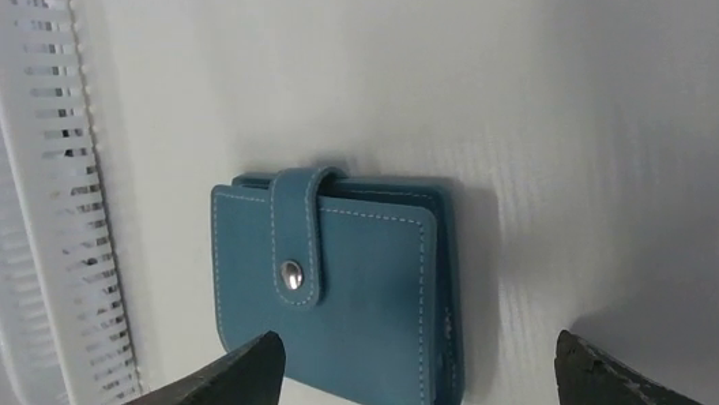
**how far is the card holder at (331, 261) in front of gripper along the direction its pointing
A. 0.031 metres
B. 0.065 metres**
A

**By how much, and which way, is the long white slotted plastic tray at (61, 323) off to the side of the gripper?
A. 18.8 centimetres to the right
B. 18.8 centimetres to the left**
B

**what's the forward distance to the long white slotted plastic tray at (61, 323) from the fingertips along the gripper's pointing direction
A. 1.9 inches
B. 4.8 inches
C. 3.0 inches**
C

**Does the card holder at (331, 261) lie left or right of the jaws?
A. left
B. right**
A

